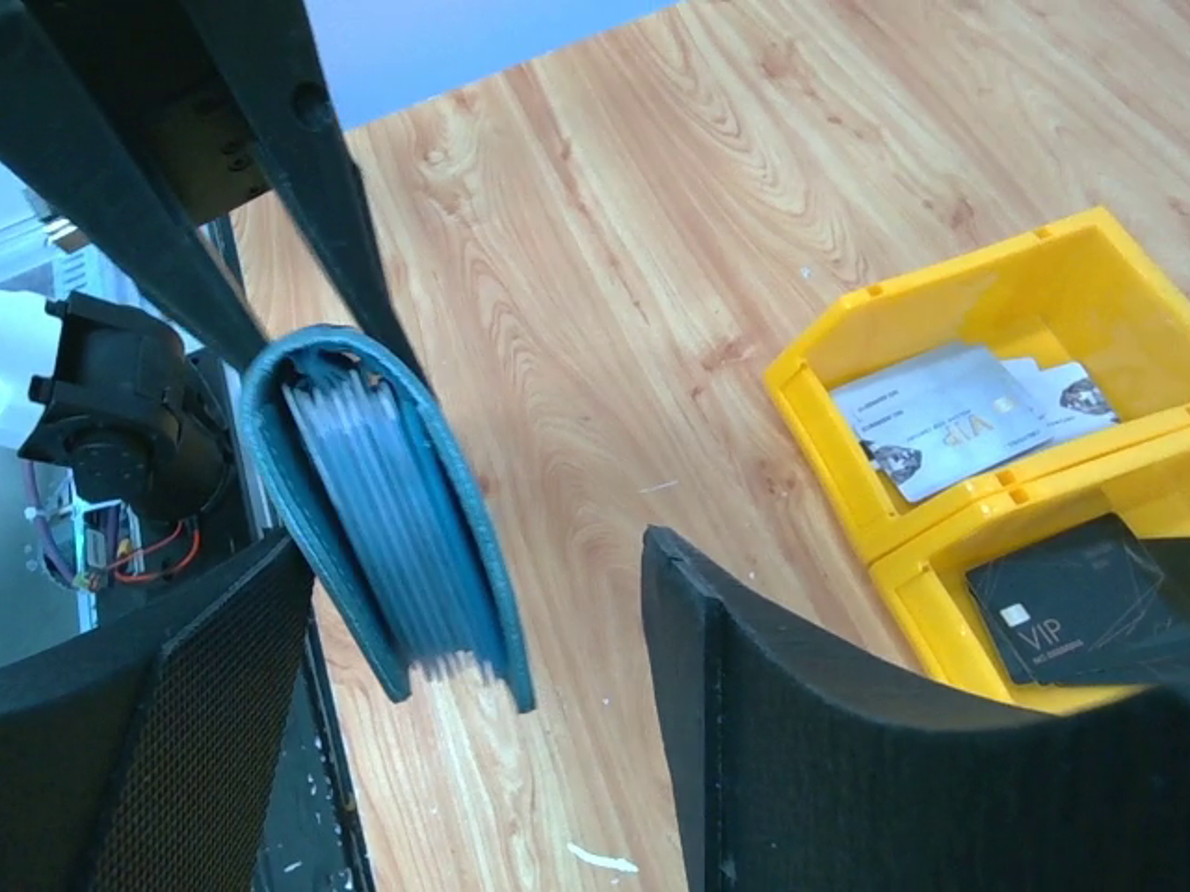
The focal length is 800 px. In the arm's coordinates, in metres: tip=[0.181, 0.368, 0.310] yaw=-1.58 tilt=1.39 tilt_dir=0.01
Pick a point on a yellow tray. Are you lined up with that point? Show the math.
Yellow tray: at (1060, 296)
Spot straight below the gripper: (477, 546)
Error right in the picture ≈ 0.276 m
Error up in the picture ≈ 0.228 m
Picture right, in the arm's axes = (cos(yaw), sin(yaw)) = (cos(-1.58), sin(-1.58)) = (-0.009, -1.000)
Picture up, in the arm's axes = (-sin(yaw), cos(yaw)) = (1.000, -0.009)
Move = error right × picture right + error up × picture up = 0.276 × (-0.009, -1.000) + 0.228 × (1.000, -0.009) = (0.226, -0.278) m
Goal = tip + move = (0.181, 0.368) + (0.226, -0.278) = (0.407, 0.090) m
Length of the move = √(0.226² + (-0.278)²) = 0.358 m
Lined up (within 0.02 m)? 0.358 ≥ 0.02, so no
